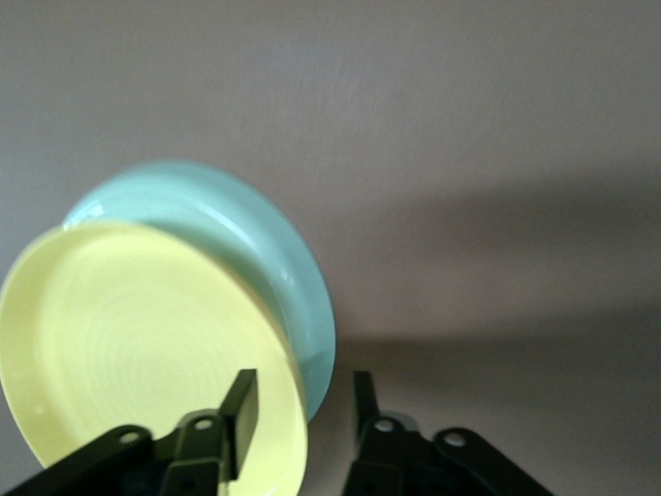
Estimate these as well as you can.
The actual distance between the green plate seen at (268, 259) and the yellow plate seen at (135, 351) is close to 109 millimetres.
The green plate seen at (268, 259) and pixel (515, 220) differ in depth, and the closer of them is pixel (515, 220).
distance from pixel (75, 340) to pixel (515, 220) is roughly 262 millimetres
The yellow plate seen at (135, 351) has a depth from the camera of 239 millimetres.
The camera sees pixel (26, 89) at a depth of 234 millimetres.
Pixel (75, 340) has a depth from the camera of 248 millimetres.
From the lens, pixel (348, 357) is about 211 millimetres away.
